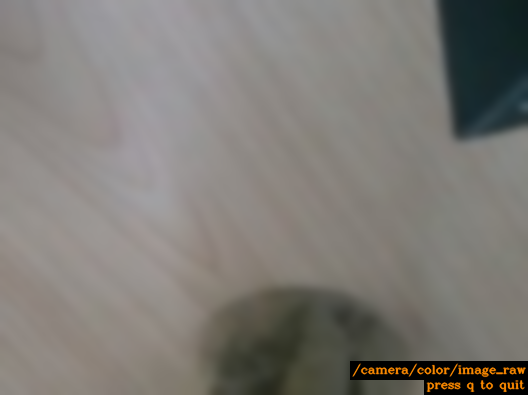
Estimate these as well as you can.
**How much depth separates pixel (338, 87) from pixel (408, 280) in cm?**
Around 3.8 centimetres deeper.

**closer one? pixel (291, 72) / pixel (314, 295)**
Pixel (291, 72) is closer.

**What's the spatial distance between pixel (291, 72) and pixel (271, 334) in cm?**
Close to 7.6 centimetres.

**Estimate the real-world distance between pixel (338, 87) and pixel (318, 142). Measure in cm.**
approx 1.7 centimetres

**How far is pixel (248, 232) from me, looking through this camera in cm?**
I'd say 23.4 centimetres.

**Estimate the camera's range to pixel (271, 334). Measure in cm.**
Looks like 23.9 centimetres.

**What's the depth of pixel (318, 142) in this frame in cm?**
Depth: 21.6 centimetres.

